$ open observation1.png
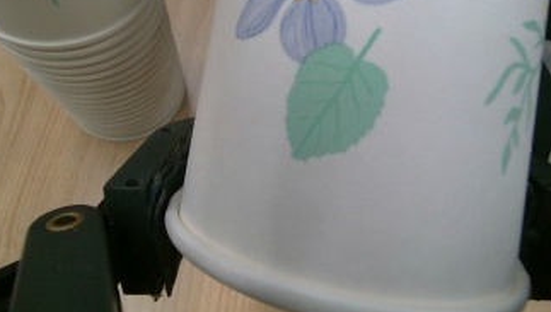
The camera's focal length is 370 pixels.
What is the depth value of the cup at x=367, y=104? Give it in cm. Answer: approx. 5.2 cm
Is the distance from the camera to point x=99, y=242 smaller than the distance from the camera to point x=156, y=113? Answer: yes
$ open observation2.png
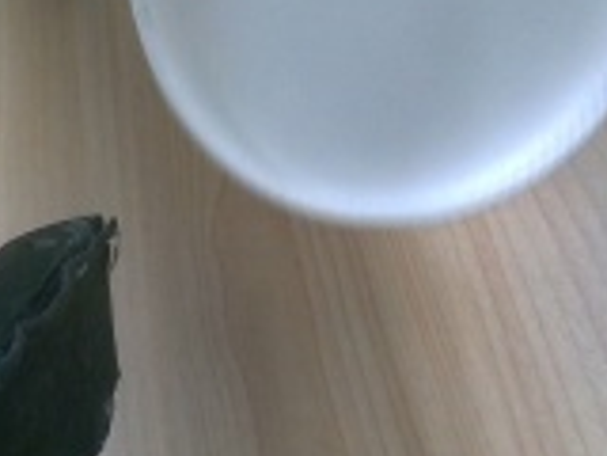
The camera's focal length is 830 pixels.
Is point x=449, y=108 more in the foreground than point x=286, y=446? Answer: yes
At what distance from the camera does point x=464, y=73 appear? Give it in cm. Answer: approx. 10.5 cm
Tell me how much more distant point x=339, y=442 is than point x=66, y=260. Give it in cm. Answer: approx. 10.6 cm
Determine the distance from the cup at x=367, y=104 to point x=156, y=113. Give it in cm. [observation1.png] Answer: approx. 18.1 cm
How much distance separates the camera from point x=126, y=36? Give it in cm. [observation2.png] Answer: approx. 28.1 cm
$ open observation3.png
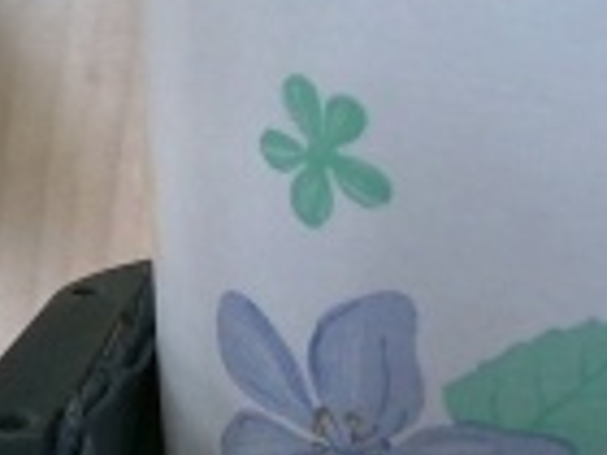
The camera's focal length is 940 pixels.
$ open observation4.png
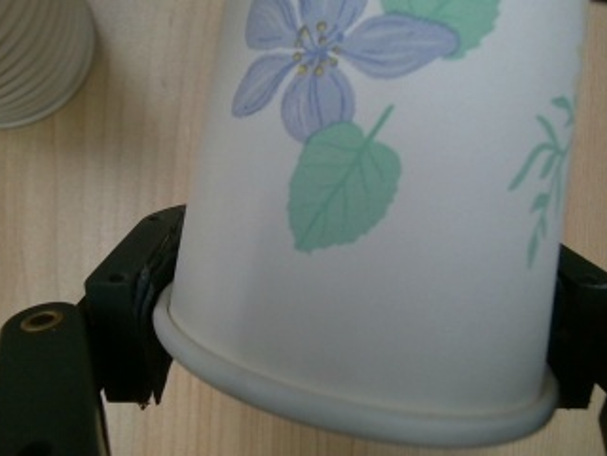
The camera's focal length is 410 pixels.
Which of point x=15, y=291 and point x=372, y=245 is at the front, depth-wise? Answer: point x=372, y=245
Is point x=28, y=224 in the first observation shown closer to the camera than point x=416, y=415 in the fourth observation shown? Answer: no
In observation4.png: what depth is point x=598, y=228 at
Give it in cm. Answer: approx. 19.1 cm
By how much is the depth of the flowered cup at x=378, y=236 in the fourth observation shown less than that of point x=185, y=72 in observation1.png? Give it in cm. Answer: 19.8 cm
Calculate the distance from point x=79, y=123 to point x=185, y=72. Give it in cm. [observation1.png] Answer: approx. 7.1 cm
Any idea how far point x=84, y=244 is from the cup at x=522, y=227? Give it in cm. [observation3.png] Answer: approx. 13.8 cm
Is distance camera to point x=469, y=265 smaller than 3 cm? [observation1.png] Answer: no
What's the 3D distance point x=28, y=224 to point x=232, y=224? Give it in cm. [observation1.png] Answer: approx. 19.4 cm
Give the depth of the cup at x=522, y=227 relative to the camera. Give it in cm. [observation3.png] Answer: approx. 5.8 cm
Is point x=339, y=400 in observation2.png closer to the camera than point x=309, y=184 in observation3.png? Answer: no
